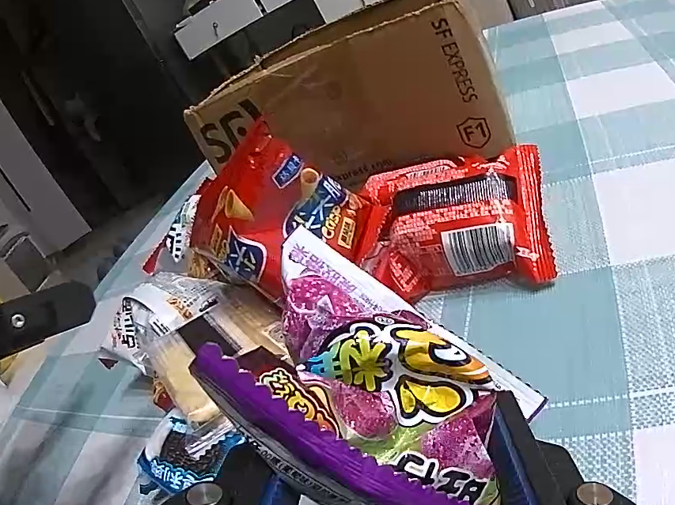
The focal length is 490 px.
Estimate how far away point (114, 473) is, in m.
0.218
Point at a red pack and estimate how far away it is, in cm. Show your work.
Location: (266, 193)
Edges: (236, 277), (319, 172)
Apparent span = √((319 - 236)² + (277 - 172)²) = 134 px
Physical span ≈ 5.4 cm
Distance = focal length × physical span / apparent span = 490 × 5.4 / 134 = 19.7 cm
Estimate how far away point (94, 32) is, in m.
1.698
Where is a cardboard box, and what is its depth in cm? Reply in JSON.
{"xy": [389, 86], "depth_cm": 26.4}
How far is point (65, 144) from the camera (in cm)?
221.5
